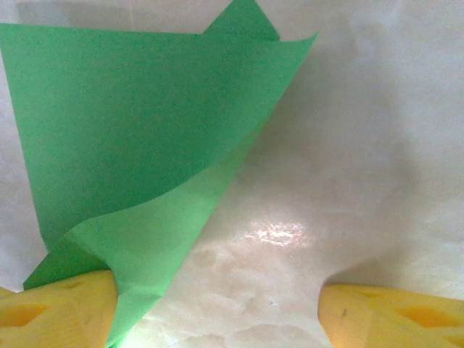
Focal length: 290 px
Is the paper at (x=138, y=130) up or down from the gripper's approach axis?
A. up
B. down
A.
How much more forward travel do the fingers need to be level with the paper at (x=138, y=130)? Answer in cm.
1.3cm
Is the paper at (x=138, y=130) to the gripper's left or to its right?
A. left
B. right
A.
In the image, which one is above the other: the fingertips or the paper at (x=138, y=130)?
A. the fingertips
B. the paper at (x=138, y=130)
B.
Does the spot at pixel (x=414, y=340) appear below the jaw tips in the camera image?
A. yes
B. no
A.
